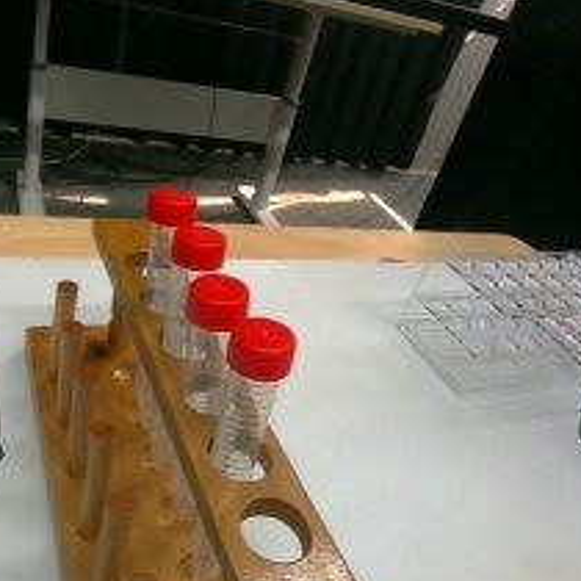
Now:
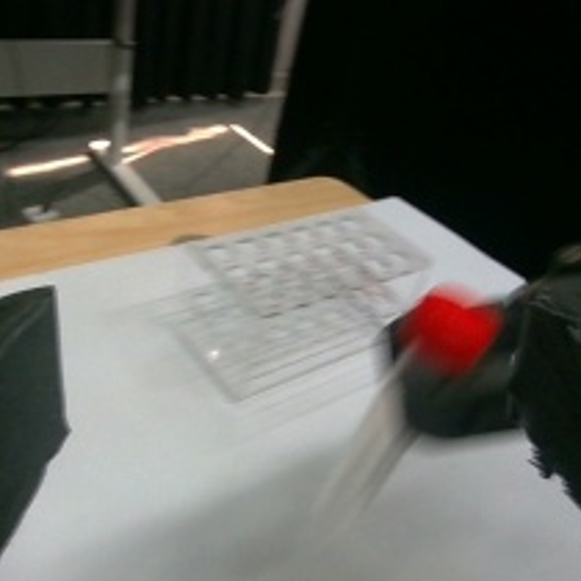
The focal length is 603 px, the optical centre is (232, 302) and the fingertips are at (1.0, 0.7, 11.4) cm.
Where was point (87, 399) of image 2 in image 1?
[328, 365]
